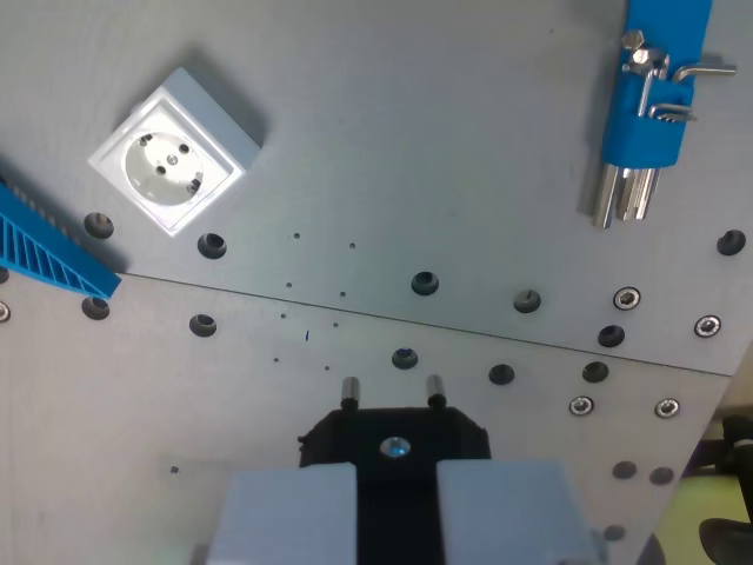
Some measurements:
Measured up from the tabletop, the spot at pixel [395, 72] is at 0cm.
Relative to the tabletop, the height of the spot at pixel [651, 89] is 2cm.
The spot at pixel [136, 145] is 5cm above the tabletop.
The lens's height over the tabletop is 42cm.
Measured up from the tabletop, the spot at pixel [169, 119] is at 5cm.
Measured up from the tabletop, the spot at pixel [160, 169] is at 3cm.
